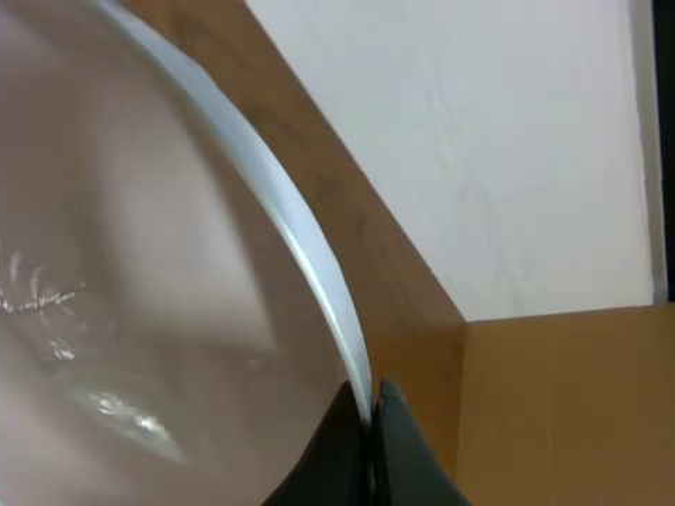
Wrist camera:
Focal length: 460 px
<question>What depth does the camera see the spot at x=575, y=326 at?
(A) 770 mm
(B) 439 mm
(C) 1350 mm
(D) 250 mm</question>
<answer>(A)</answer>
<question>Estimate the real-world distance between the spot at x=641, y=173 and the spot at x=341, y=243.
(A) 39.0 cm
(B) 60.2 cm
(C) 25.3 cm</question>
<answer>(A)</answer>
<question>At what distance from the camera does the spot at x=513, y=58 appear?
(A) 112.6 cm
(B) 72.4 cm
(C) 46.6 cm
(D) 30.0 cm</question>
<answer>(C)</answer>
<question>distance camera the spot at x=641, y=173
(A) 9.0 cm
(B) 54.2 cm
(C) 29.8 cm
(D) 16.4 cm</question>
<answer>(B)</answer>
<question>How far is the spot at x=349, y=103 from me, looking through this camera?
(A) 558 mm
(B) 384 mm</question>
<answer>(A)</answer>
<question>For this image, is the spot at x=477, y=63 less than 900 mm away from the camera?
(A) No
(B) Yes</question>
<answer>(B)</answer>
